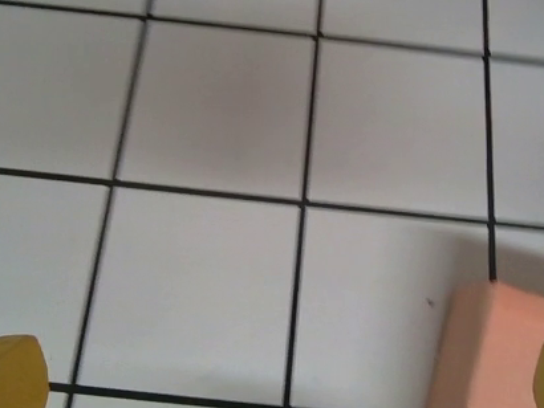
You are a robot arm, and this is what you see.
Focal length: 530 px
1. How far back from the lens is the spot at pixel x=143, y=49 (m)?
0.293
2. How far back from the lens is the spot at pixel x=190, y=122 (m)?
0.283
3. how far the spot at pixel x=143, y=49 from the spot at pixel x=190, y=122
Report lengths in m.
0.053
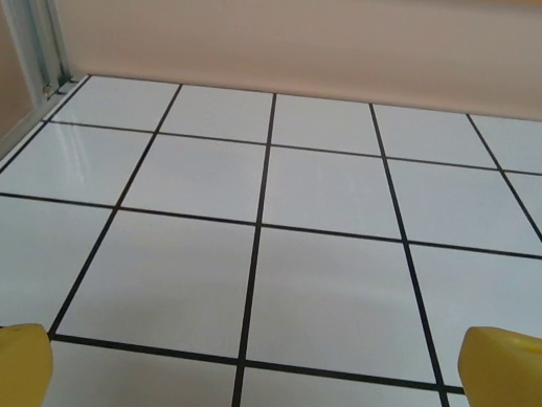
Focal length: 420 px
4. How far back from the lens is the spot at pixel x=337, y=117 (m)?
0.406
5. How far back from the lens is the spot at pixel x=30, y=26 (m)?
0.414
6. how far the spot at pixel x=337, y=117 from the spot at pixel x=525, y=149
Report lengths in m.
0.175
